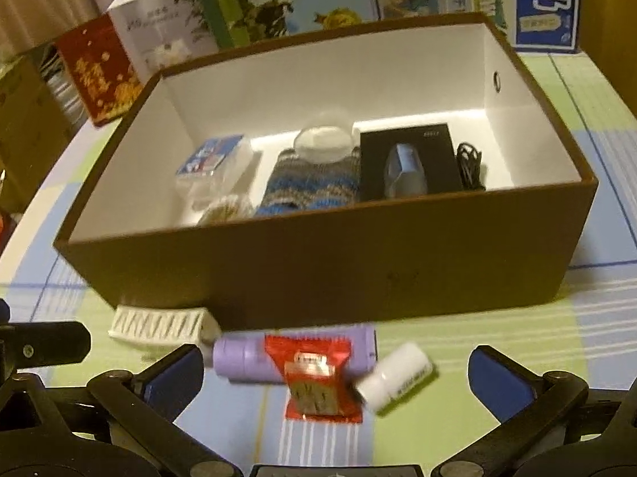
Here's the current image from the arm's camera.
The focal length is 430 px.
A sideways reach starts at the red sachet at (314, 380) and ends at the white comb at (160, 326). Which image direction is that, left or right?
left

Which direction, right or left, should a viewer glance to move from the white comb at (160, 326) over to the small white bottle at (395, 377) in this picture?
right

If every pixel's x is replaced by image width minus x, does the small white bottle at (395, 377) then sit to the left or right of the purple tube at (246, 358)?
left

